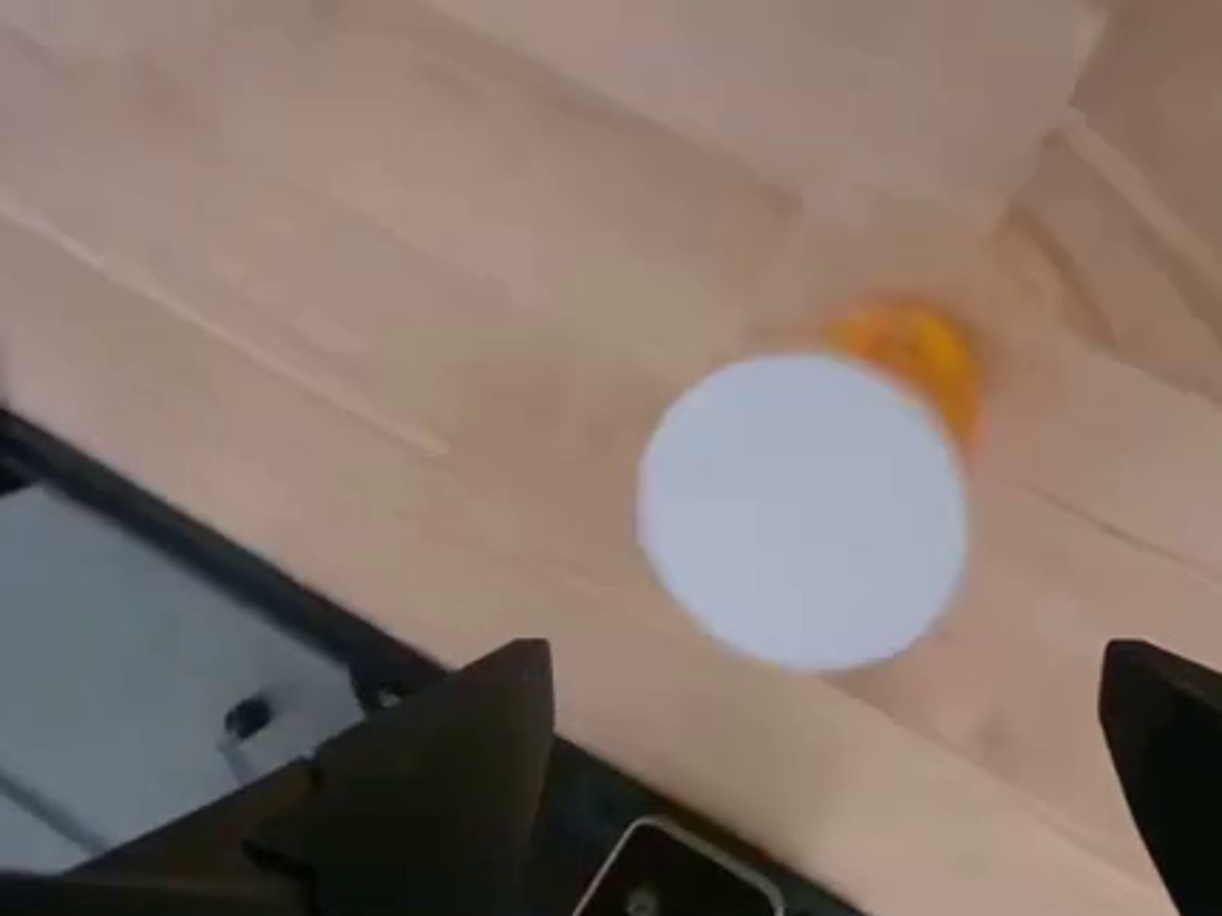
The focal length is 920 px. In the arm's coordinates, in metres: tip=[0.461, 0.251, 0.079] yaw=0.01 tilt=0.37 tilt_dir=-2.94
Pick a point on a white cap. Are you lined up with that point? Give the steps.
White cap: at (798, 477)
Spot straight below the gripper: (864, 623)
Error right in the picture ≈ -0.010 m
Error up in the picture ≈ 0.019 m
Picture right, in the arm's axes = (cos(yaw), sin(yaw)) = (cos(0.01), sin(0.01)) = (1.000, 0.010)
Picture up, in the arm's axes = (-sin(yaw), cos(yaw)) = (-0.010, 1.000)
Move = error right * picture right + error up * picture up = -0.010 * (1.000, 0.010) + 0.019 * (-0.010, 1.000) = (-0.010, 0.019) m
Target = tip + move = (0.461, 0.251) + (-0.010, 0.019) = (0.451, 0.270) m
Distance to move = sqrt((-0.010)^2 + 0.019^2) = 0.021 m
Lined up (within 0.02 m)? 0.021 >= 0.02, so no
